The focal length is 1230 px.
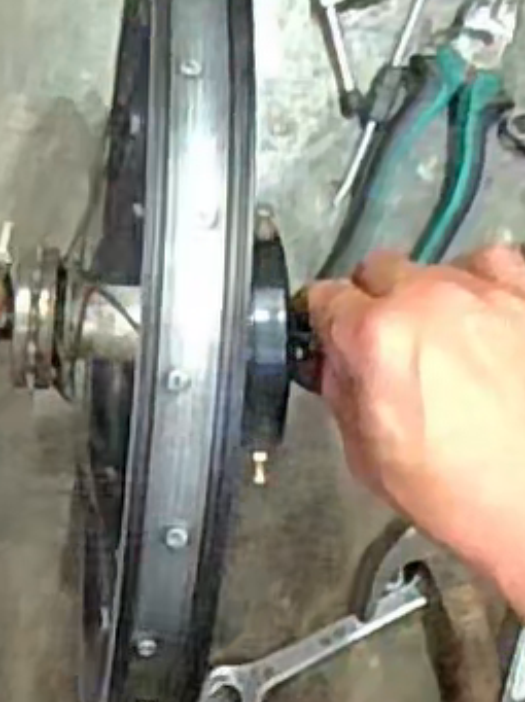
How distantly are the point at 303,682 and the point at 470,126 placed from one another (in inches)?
11.82

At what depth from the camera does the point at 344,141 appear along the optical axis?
0.638 metres

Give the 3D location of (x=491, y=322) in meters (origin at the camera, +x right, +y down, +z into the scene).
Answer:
(0.075, -0.009, 0.408)

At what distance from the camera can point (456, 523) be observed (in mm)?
389

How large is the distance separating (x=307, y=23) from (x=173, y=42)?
311mm

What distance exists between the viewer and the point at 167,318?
1.044ft

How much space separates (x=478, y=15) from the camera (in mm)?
635

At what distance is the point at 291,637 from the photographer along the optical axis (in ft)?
2.133

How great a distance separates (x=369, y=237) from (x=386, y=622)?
20.0cm

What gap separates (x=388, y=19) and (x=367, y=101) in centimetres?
4.3

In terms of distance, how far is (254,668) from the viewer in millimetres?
628

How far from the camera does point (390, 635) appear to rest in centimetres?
64.2

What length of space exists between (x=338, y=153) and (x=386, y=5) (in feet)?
0.255

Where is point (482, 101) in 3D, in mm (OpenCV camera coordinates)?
(111, -125, 627)

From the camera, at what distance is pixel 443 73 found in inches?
24.84

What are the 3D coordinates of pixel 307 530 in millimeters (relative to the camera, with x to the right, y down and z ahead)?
(24, 95, 648)

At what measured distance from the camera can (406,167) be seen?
64.6cm
